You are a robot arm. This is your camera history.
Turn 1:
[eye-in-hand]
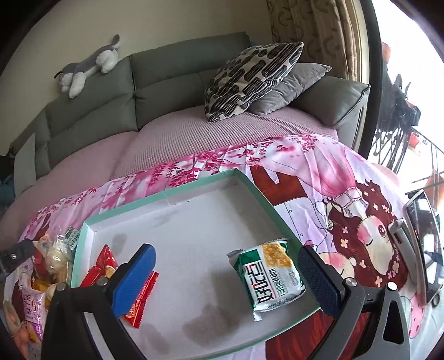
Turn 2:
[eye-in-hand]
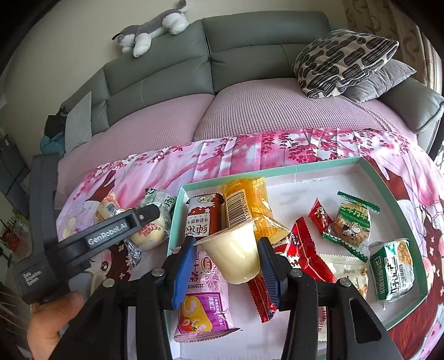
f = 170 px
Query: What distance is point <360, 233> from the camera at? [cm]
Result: That's 14.0 centimeters.
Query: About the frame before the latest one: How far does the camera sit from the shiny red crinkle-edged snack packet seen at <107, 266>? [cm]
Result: 13.7 centimeters, roughly.
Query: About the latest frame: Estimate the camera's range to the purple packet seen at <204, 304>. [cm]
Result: I'd estimate 12.4 centimeters.
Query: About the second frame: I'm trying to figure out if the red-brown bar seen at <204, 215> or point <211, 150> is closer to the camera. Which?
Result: The red-brown bar seen at <204, 215>.
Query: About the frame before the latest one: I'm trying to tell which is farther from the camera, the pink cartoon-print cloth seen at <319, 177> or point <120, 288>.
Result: That's the pink cartoon-print cloth seen at <319, 177>.
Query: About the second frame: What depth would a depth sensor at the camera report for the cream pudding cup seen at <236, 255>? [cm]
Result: 10.5 centimeters.
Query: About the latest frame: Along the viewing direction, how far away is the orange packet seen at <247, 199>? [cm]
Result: 17.1 centimeters.
